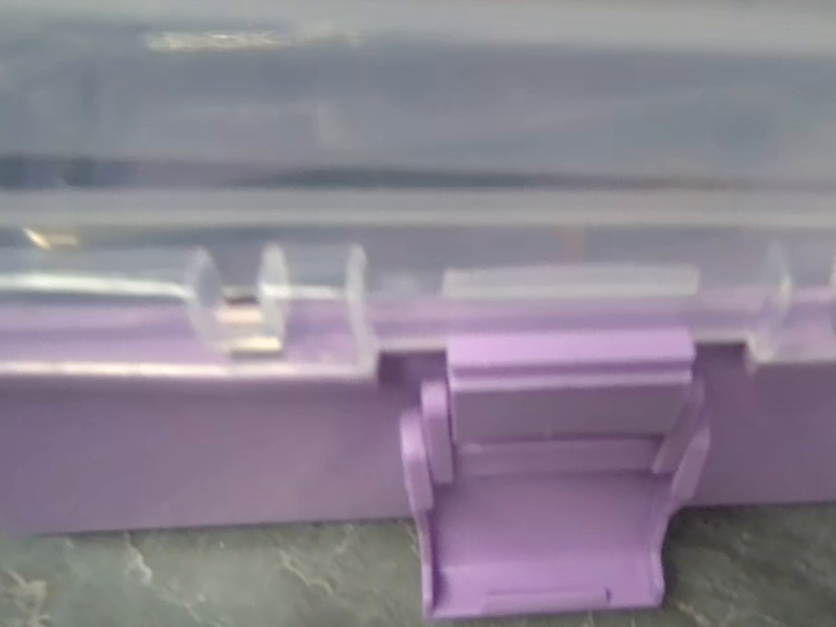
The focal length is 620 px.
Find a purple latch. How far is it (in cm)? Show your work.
Pixel: (560, 432)
Edge pixels: (405, 480), (703, 463)
Apparent size = √((703 − 405)² + (480 − 463)²) = 298 px
Actual size ≈ 4.8 cm
Distance from the camera = focal length × actual size ÷ apparent size = 620 × 4.8 ÷ 298 = 10.0 cm
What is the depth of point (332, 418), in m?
0.099
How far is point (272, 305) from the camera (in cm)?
7.7
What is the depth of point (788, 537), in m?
0.141
